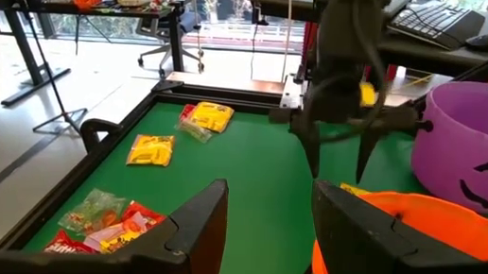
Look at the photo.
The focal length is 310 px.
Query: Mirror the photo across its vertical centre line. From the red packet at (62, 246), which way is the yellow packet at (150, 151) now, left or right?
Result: Left
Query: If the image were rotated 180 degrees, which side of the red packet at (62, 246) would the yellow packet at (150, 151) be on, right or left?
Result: Left
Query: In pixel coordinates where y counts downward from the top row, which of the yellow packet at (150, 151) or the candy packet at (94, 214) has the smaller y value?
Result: The yellow packet
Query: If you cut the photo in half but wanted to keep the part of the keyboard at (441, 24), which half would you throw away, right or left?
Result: Left
